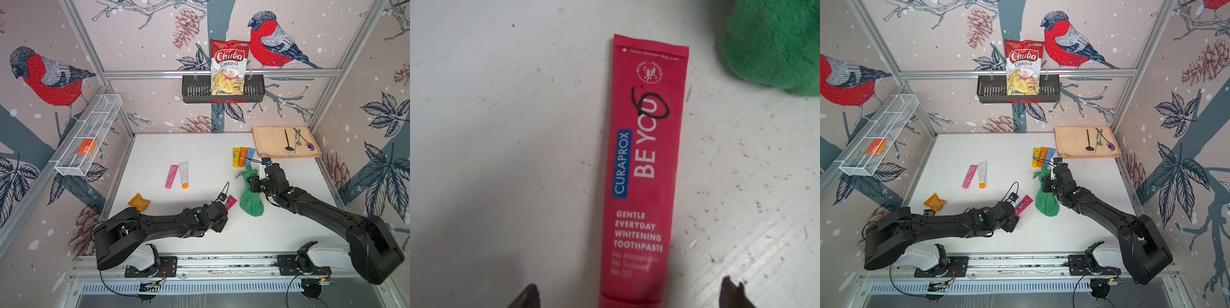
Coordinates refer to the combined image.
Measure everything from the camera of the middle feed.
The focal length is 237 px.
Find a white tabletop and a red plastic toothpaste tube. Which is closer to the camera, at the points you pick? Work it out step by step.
White tabletop: pixel (437, 97), depth: about 13.8 cm
Red plastic toothpaste tube: pixel (642, 188), depth: about 11.3 cm
Depths: 11.3 < 13.8
Closer to the camera: red plastic toothpaste tube
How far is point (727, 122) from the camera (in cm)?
13.1
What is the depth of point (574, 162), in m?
0.129
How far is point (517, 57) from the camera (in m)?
0.141
